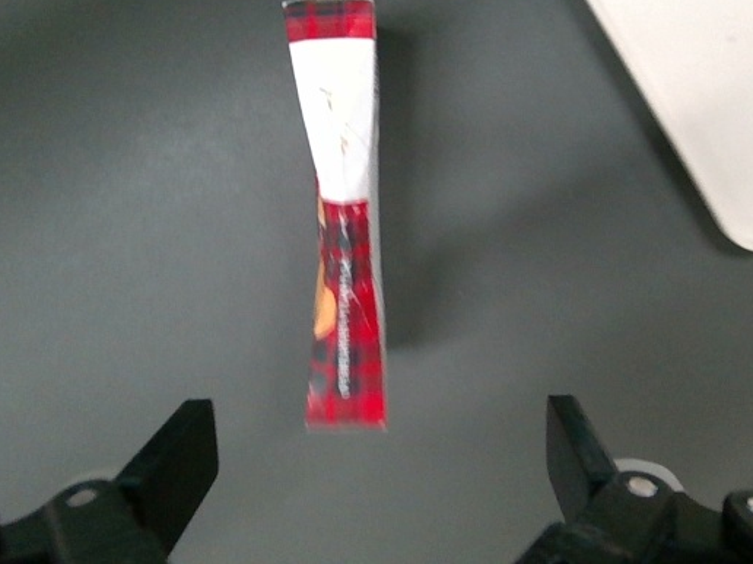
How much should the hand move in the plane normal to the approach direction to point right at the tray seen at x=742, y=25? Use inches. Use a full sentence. It's 8.5 in to the right and 5.6 in up in the gripper's frame.
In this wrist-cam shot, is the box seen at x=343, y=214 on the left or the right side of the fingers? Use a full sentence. Horizontally, the box seen at x=343, y=214 is offset from the gripper to the left.
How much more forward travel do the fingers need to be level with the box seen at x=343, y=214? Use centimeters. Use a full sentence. Along where the gripper points, the separation between its tips and the box seen at x=343, y=214 is 10.4 cm.
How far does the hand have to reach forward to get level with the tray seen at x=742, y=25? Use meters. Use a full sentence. Counting only the direction the gripper points, the tray seen at x=742, y=25 is ahead of the jaw tips by 0.213 m.
